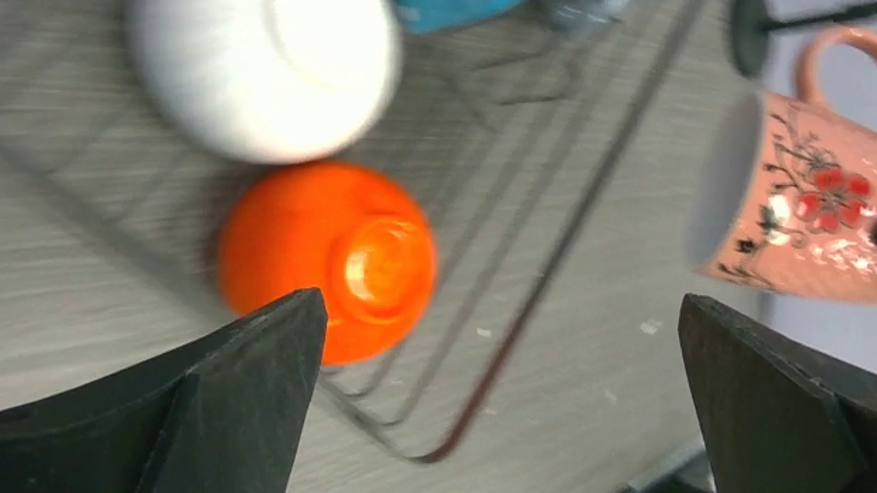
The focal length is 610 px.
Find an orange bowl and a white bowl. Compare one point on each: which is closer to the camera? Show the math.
Orange bowl: at (324, 229), depth ~ 27.9 cm
White bowl: at (262, 24), depth ~ 24.2 cm
Depths: 24.2 < 27.9
Answer: white bowl
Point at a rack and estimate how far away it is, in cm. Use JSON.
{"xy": [500, 140], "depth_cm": 45.6}
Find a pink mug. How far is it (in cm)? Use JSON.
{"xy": [804, 180], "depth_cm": 22.1}
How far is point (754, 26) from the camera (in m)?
0.728
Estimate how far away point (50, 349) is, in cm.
26.5
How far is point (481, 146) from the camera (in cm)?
44.2
